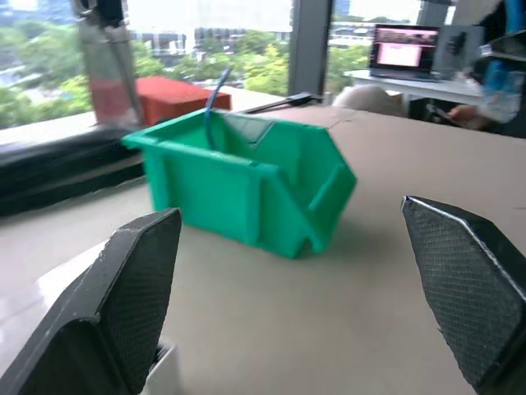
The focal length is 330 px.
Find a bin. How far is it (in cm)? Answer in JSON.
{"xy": [246, 180], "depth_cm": 24.1}
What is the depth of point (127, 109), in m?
0.507
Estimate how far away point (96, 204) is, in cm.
34.0
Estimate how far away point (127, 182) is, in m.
0.393
